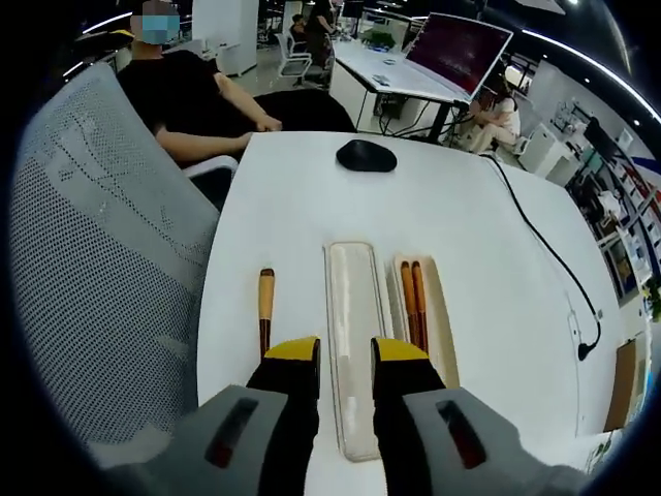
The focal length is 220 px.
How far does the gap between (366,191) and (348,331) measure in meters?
0.197

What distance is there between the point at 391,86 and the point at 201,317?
481 millimetres

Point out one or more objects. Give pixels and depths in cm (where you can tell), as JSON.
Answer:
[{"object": "translucent case lid", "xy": [352, 320], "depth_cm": 20.5}, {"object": "wooden spoon", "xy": [265, 306], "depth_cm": 19.8}, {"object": "black mouse", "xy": [367, 155], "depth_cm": 33.0}, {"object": "black cable", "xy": [548, 248]}]

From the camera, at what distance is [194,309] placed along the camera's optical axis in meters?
0.201

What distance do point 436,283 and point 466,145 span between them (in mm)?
2296

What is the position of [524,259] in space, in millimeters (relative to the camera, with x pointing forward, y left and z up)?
(281, -317, -32)

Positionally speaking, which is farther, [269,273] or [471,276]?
[471,276]

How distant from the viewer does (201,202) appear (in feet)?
0.753

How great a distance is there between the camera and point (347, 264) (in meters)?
0.240

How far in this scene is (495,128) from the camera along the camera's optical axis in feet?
4.662

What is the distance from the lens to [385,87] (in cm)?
33.4

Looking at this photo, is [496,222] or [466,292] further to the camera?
[496,222]

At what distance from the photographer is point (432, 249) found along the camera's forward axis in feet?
0.874

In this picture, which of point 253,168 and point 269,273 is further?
point 253,168

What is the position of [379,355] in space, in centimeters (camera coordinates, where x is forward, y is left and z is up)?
(8.7, -1.7, -5.1)

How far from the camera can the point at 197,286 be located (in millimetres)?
212

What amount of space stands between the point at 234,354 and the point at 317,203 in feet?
0.689

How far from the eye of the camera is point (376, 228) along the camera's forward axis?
0.274m
